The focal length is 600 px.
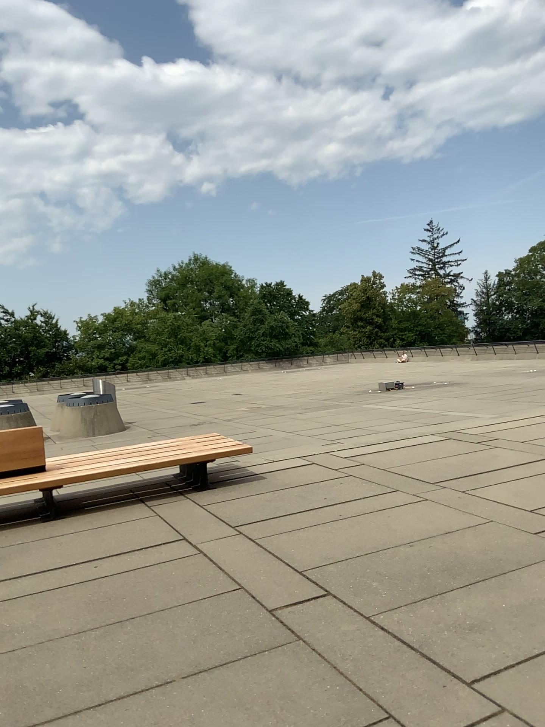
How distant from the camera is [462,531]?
441 cm

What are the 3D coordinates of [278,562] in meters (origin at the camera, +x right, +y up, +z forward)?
(0.03, -1.35, 4.05)

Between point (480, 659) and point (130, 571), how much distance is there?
2373mm

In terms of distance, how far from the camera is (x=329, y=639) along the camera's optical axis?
300 centimetres

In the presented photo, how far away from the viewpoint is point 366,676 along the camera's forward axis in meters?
2.67

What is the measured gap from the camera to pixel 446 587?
350 cm

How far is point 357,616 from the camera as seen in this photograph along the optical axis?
127 inches

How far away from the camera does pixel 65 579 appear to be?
13.4 ft

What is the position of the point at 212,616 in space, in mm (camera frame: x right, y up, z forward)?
(-335, -1407, 3332)

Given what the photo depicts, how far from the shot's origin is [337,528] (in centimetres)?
464

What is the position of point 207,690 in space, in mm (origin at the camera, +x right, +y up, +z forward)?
(-292, -1445, 2652)

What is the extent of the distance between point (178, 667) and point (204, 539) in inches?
70.5

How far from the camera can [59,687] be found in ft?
9.02

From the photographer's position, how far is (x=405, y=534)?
14.5ft
